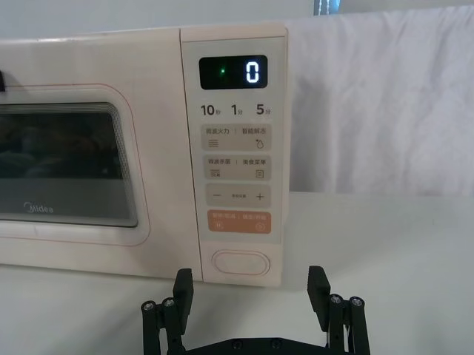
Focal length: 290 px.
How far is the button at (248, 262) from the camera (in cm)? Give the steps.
Real size ≈ 5.8 cm
Edges: (212, 261), (269, 264)
Size in pixels = √((269 - 212)² + (264 - 261)²) = 57 px
Distance = focal length · real size / size in pixels = 290 · 5.8 / 57 = 29.5 cm
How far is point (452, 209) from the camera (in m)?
0.461
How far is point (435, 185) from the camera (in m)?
0.572
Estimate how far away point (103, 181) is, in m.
0.286
